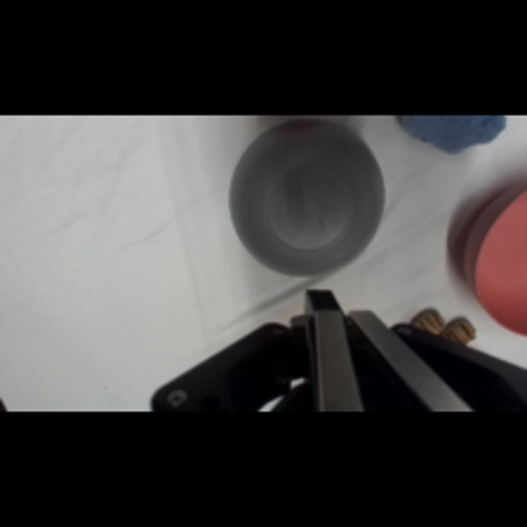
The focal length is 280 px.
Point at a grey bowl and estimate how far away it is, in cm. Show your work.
Position in the image: (309, 194)
Edges: (231, 197), (384, 197)
Apparent span = 384 - 231 = 153 px
Actual span ≈ 15.5 cm
Distance = focal length × actual span / apparent span = 280 × 15.5 / 153 = 28.4 cm
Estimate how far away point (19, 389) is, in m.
0.45
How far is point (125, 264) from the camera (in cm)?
37.1
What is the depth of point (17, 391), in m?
0.45
